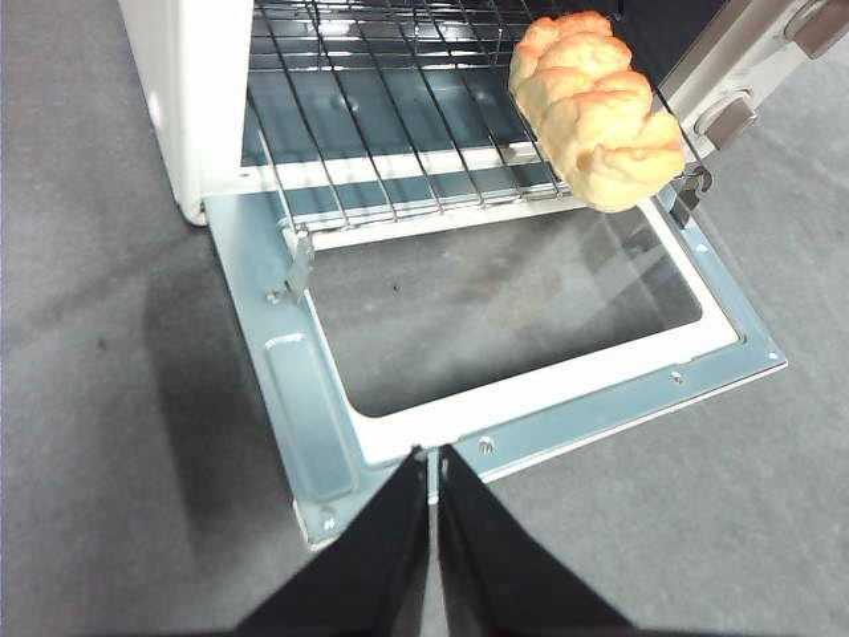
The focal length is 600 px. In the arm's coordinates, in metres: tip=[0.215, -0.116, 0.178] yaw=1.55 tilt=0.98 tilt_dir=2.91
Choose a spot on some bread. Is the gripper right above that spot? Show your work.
Bread: pixel (576, 89)
Where the gripper would land: (324, 581)
Gap right in the picture ≈ 0.087 m
Gap up in the picture ≈ 0.211 m
Picture right, in the arm's axes = (cos(yaw), sin(yaw)) = (cos(1.55), sin(1.55)) = (0.021, 1.000)
Picture up, in the arm's axes = (-sin(yaw), cos(yaw)) = (-1.000, 0.021)
Move = gap right * picture right + gap up * picture up = 0.087 * (0.021, 1.000) + 0.211 * (-1.000, 0.021) = (-0.209, 0.091) m
New position = tip + move = (0.215, -0.116) + (-0.209, 0.091) = (0.006, -0.025) m
Distance to move = sqrt((-0.209)^2 + 0.091^2) = 0.228 m
Lined up (within 0.02 m)? 0.228 >= 0.02, so no
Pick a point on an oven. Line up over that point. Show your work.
Oven: pixel (429, 292)
Where the gripper would land: (324, 581)
Gap right in the picture ≈ 0.044 m
Gap up in the picture ≈ 0.158 m
Picture right, in the arm's axes = (cos(yaw), sin(yaw)) = (cos(1.55), sin(1.55)) = (0.021, 1.000)
Picture up, in the arm's axes = (-sin(yaw), cos(yaw)) = (-1.000, 0.021)
Move = gap right * picture right + gap up * picture up = 0.044 * (0.021, 1.000) + 0.158 * (-1.000, 0.021) = (-0.157, 0.047) m
New position = tip + move = (0.215, -0.116) + (-0.157, 0.047) = (0.058, -0.069) m
Distance to move = sqrt((-0.157)^2 + 0.047^2) = 0.164 m
Lined up to begin with (within 0.02 m)? 0.164 >= 0.02, so no
